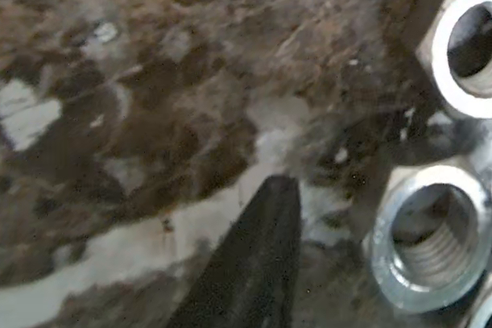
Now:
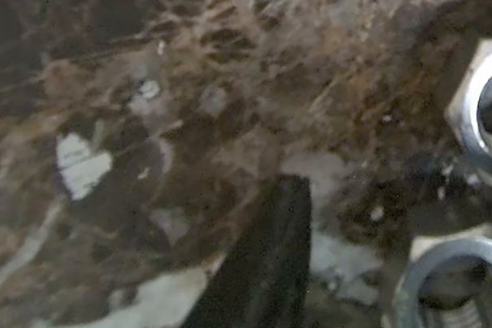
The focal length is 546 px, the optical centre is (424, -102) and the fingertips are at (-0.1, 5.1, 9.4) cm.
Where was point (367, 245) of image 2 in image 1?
[331, 188]
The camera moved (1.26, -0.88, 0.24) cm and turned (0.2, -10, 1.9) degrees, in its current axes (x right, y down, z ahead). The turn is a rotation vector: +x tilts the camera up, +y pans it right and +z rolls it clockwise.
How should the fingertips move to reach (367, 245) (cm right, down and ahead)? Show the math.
Match in image 1: (331, 188)
Lens distortion: small
Corrected for the turn = (331, 188) rotated by (-0.2, 10, -1.9) degrees = (437, 188)
Parallax in x = 437 − 367 = 70 px
Pixels from centre = 437 − 424 = 13 px
Depth = (focal length × move right − pixels from centre × move ahead) / parallax = (546 × 1.26 − 13 × 0.24) / 70 = (687.96 − 3.12) / 70 = 684.84 / 70 = 9.8 cm
Right of the camera ≈ -1.0 cm
Down from the camera ≈ 5.8 cm
Offset = (right, down, depth) − fingertips = (-1.0, 5.8, 9.8) − (-0.1, 5.1, 9.4) = (-0.9, 0.7, 0.4) cm
Between the fingers? yes
